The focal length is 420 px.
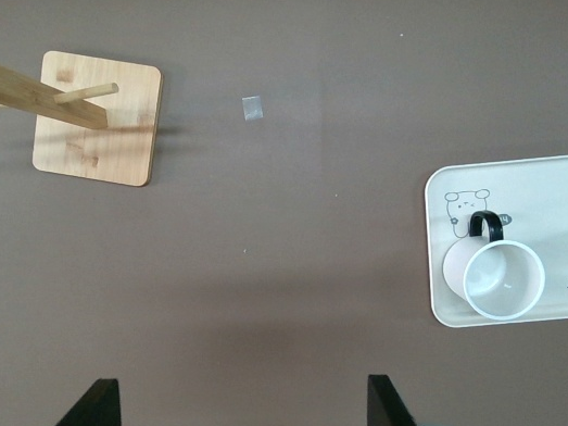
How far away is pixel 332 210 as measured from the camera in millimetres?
573

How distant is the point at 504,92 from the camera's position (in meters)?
0.563

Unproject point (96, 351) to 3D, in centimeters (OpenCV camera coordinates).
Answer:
(-27.0, 19.9, 58.7)

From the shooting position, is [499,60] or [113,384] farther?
[499,60]

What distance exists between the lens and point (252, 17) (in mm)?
559

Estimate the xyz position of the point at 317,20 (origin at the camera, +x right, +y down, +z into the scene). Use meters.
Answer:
(0.044, -0.252, 0.558)

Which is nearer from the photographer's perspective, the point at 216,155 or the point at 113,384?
the point at 113,384

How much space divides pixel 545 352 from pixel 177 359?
0.516m

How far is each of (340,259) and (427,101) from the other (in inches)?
9.39

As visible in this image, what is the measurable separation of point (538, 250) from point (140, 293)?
1.808 ft

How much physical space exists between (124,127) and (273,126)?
0.199 metres

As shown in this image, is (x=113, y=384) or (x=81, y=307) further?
(x=81, y=307)

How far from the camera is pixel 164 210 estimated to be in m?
0.575

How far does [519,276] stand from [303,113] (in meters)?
0.364

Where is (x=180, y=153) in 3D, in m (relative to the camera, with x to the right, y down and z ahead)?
(-0.140, -0.080, 0.570)

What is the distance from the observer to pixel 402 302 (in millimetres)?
581

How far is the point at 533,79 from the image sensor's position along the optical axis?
56.1 cm

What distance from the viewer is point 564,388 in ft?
1.925

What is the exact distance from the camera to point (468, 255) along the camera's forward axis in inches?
21.33

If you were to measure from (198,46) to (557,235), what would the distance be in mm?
546

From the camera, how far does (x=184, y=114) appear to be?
0.567 m
